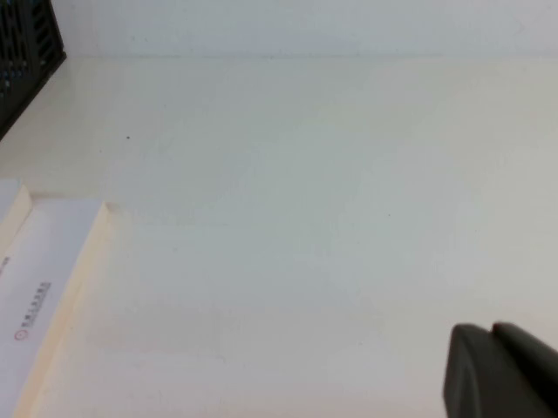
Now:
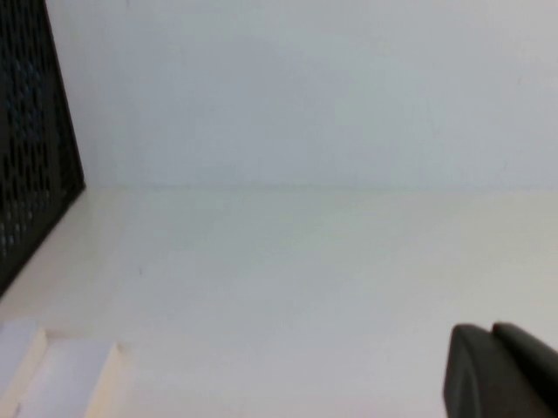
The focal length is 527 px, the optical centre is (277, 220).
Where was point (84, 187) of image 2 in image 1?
[63, 56]
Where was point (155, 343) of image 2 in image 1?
[142, 205]
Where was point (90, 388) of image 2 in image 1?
[77, 244]
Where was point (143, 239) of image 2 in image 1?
[127, 108]
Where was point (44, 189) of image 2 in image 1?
[20, 57]
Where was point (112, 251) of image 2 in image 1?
[95, 119]
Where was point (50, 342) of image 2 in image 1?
[34, 202]
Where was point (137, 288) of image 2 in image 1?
[122, 155]
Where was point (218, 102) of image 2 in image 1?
out of view
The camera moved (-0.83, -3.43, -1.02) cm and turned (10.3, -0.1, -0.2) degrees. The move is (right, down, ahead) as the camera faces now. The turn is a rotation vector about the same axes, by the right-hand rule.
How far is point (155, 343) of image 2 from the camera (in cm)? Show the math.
Same point in image 1: (142, 205)
Lens distortion: small
Without the rotation = (142, 205) rotated by (-10.3, 0.1, 0.2) degrees = (141, 300)
Disparity in y = 300 − 343 = -43 px
Pixels from centre = 300 − 220 = 80 px
Depth = (focal length × move down − pixels from centre × move ahead) ÷ disparity = (527 × (-3.43) − 80 × (-1.02)) ÷ (-43) = (-1807.61 − (-81.6)) ÷ (-43) = -1726.01 ÷ (-43) = 40.1 cm
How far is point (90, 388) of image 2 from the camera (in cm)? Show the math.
Same point in image 1: (77, 244)
Lens distortion: small
Without the rotation = (77, 244) rotated by (-10.3, 0.1, 0.2) degrees = (73, 340)
Disparity in y = 340 − 388 = -48 px
Pixels from centre = 340 − 220 = 120 px
Depth = (focal length × move down − pixels from centre × move ahead) ÷ disparity = (527 × (-3.43) − 120 × (-1.02)) ÷ (-48) = (-1807.61 − (-122.4)) ÷ (-48) = -1685.21 ÷ (-48) = 35.1 cm
